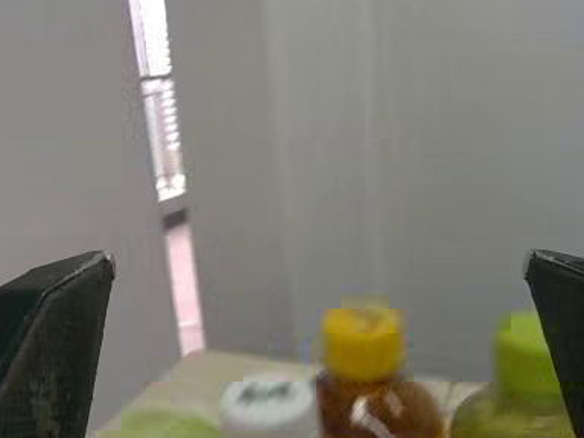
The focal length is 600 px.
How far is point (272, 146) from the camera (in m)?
0.94
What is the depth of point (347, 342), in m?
0.21
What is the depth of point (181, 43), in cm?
97.0
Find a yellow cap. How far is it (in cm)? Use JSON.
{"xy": [364, 332], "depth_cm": 20.9}
